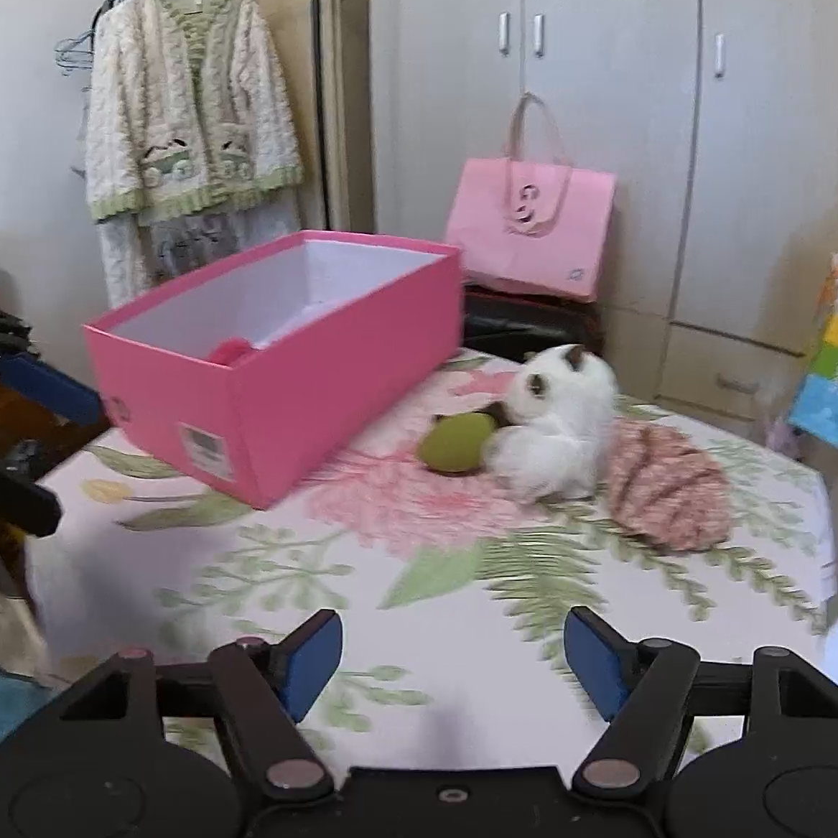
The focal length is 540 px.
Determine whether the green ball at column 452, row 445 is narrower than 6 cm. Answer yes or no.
yes
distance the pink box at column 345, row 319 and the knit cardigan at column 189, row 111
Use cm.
105.9 cm
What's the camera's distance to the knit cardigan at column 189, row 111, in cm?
87.2 cm
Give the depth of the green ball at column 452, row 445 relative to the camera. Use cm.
36.3 cm
